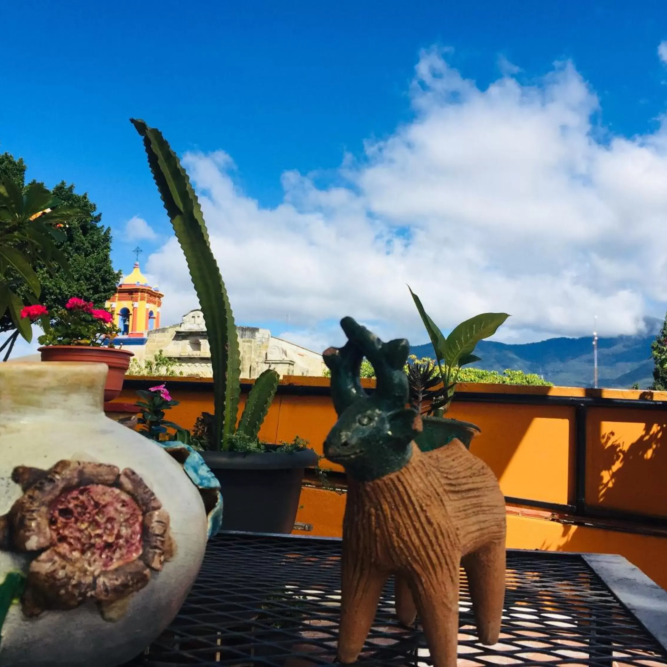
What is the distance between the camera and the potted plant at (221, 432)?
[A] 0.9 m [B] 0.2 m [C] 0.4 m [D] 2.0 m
[D]
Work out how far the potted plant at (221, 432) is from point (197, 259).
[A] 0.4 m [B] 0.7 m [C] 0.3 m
[A]
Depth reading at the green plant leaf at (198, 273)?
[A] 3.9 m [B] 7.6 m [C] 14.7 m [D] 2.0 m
[D]
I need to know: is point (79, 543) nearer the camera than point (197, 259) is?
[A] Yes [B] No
[A]
